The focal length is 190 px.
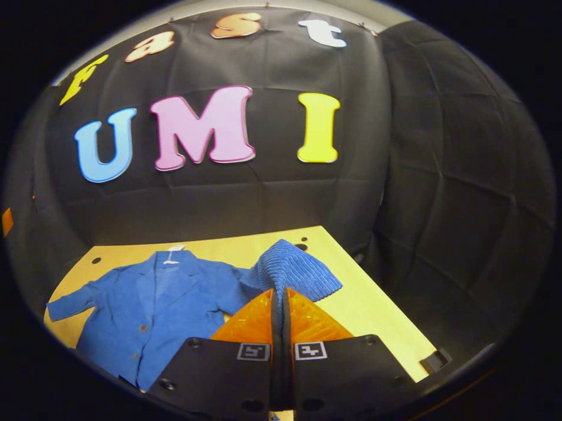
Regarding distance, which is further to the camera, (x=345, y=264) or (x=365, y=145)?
(x=365, y=145)

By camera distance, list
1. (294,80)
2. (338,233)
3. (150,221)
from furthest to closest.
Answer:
(338,233) → (150,221) → (294,80)

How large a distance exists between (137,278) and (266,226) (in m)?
0.53

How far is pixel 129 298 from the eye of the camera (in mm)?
334

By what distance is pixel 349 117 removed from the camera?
0.62 metres

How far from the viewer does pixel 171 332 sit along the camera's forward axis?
25.3cm

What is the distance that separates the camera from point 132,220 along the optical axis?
59.4cm

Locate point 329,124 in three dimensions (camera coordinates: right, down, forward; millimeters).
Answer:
(180, -364, 614)

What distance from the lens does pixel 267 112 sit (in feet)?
1.81

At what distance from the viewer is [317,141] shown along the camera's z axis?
633 mm

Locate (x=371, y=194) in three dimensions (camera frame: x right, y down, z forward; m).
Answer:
(0.417, -0.086, 0.794)

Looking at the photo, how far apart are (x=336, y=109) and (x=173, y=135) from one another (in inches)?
23.47

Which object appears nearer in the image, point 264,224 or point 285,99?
point 285,99

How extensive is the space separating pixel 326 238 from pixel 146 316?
2.111 feet

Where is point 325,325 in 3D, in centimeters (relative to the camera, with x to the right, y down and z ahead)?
(2.5, 7.2, 8.3)

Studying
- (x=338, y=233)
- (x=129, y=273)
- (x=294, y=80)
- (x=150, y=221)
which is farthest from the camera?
(x=338, y=233)

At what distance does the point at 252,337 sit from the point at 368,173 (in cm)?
81.9

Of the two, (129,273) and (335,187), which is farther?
(335,187)

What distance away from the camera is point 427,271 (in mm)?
563

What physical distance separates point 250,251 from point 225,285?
7.74 inches

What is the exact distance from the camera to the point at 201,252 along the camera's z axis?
0.61m

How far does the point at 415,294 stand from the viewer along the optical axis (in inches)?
23.36

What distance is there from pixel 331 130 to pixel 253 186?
0.38 m
